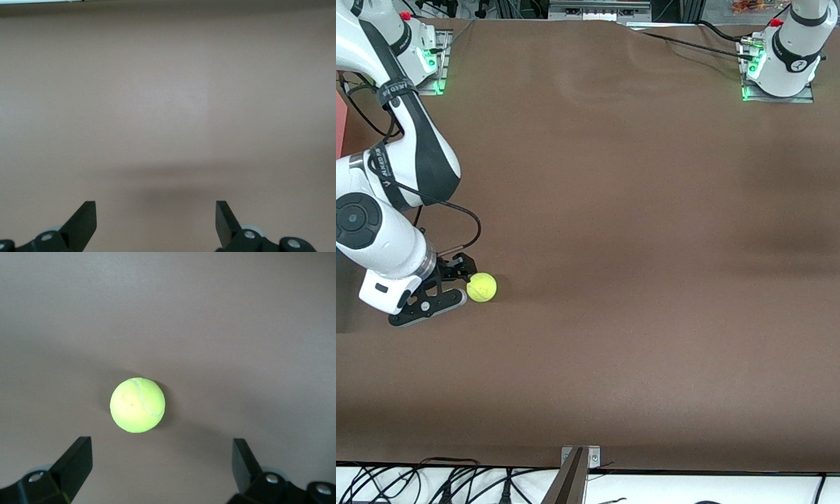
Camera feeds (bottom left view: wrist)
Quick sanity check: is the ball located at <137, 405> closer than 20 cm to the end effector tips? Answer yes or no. yes
